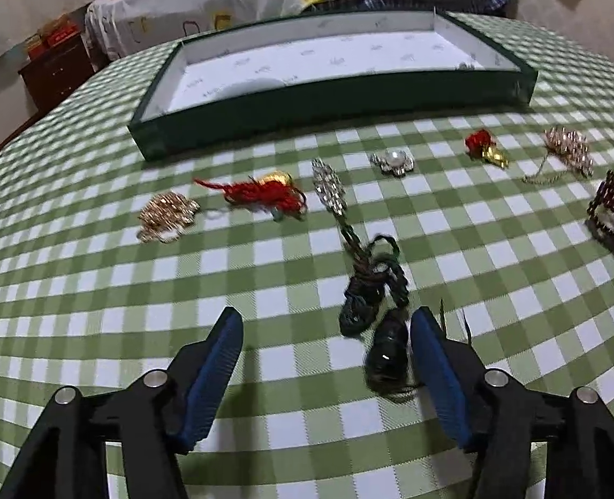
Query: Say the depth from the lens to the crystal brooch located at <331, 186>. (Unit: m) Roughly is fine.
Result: Somewhere near 0.18 m.
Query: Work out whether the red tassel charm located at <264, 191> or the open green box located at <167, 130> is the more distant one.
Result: The open green box is farther.
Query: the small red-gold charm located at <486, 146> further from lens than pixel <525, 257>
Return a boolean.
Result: True
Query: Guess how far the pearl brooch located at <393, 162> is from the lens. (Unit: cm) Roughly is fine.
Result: The camera is 19 cm from the pearl brooch located at <393, 162>.
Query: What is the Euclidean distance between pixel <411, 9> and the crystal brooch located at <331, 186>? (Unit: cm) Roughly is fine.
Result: Close to 33 cm.
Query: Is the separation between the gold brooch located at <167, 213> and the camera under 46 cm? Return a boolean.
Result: True
